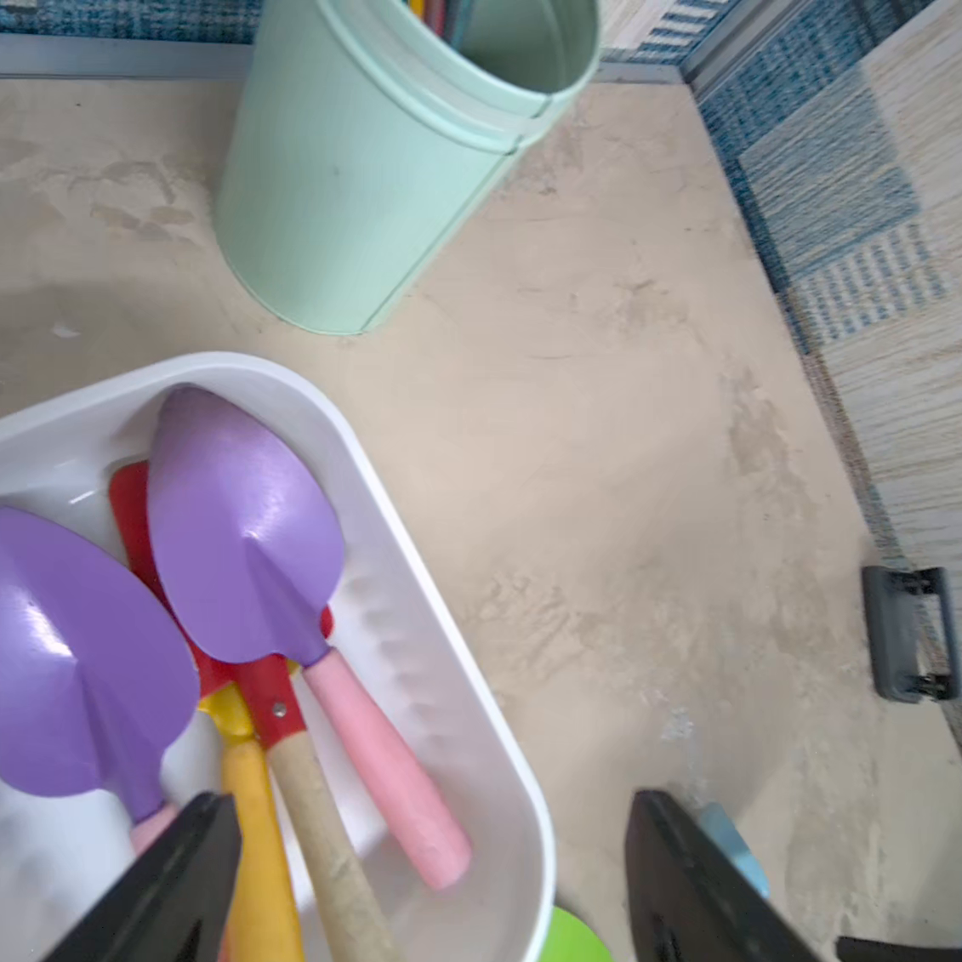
1. I need to know whether the purple shovel seen at <74, 668> is less than 29 cm from the hand's fingertips.
Yes
